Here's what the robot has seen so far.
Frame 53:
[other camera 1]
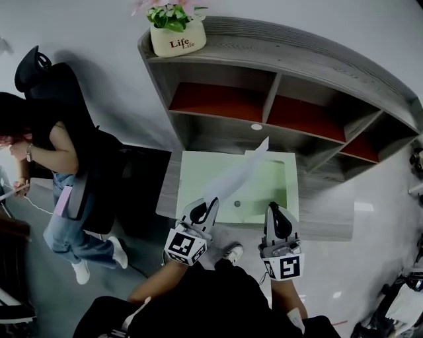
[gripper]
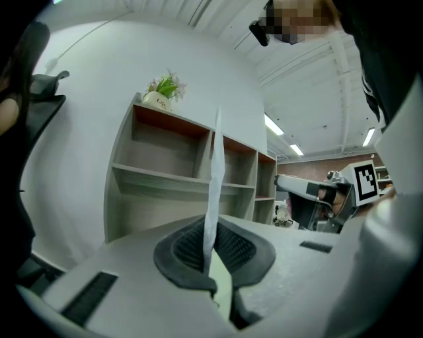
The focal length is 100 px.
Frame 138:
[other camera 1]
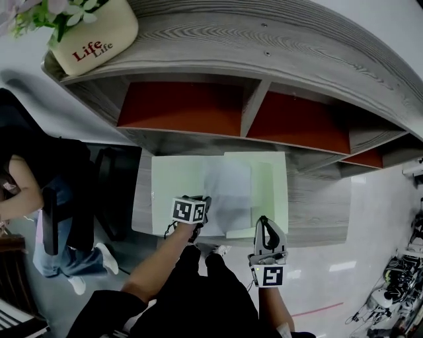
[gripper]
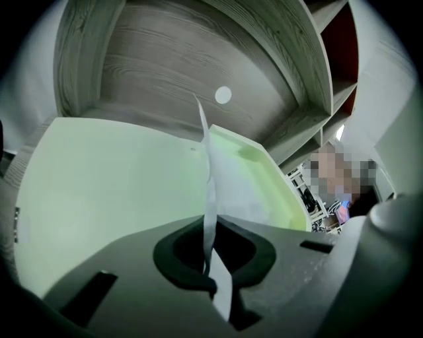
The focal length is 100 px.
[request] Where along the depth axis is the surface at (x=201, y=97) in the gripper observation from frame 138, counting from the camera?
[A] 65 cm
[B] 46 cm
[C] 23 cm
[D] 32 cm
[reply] C
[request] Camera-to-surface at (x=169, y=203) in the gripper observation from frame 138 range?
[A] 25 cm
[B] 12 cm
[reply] B
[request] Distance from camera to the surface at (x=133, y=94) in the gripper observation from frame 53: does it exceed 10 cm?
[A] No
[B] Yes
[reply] B
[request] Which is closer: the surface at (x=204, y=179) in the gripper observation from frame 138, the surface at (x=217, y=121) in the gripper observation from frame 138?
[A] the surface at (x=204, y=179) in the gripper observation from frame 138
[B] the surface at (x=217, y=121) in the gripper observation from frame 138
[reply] A
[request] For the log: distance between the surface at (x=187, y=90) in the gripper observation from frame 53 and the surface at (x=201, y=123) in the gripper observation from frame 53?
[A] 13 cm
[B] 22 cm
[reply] B
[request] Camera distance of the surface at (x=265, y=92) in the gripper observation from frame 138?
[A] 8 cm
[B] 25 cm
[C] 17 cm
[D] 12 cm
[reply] B
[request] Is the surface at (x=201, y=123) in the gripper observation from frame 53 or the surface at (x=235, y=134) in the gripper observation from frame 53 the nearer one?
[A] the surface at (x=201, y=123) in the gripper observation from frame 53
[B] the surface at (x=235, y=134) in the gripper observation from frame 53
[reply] A
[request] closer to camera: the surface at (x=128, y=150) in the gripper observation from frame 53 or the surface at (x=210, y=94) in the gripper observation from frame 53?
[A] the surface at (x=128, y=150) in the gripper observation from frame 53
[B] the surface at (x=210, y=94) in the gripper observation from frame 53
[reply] A
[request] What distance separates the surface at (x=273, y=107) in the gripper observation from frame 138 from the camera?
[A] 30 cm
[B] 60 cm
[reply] A
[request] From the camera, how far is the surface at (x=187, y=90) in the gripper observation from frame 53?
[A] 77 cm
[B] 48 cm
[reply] B
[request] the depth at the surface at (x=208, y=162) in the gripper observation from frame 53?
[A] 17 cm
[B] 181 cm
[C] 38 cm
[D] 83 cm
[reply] C
